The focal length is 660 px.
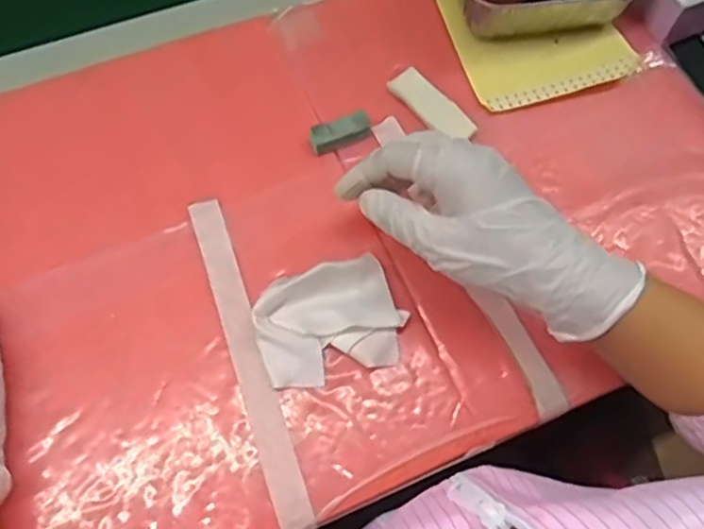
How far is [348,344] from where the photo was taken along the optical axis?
38.8cm

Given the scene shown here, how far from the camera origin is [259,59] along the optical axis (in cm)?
48.1

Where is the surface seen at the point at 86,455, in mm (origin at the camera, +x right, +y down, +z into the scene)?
(-148, 107, 368)

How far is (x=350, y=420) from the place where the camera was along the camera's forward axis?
381mm

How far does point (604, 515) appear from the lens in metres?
0.222

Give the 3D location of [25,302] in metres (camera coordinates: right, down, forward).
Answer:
(-0.200, 0.023, 0.404)

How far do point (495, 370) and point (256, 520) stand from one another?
0.529 ft

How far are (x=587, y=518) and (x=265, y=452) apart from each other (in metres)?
0.199

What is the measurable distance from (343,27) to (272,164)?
12.8cm

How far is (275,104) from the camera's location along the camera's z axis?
46.8 centimetres

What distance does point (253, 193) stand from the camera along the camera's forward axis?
17.33 inches

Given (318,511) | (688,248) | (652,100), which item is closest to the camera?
(318,511)

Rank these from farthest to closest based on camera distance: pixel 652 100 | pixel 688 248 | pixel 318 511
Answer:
pixel 652 100 > pixel 688 248 > pixel 318 511

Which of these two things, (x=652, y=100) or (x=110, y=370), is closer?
(x=110, y=370)

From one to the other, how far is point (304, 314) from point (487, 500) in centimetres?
18.2

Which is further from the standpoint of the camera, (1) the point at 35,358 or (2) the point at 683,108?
(2) the point at 683,108

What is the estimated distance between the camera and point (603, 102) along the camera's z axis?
47.0 cm

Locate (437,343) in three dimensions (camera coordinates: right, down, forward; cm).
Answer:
(5.2, 4.8, 40.2)

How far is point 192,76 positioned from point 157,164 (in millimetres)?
77

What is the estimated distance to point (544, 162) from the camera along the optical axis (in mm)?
451

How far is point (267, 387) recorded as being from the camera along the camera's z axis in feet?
1.265

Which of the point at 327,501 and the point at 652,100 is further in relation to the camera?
the point at 652,100

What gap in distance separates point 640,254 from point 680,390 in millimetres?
113
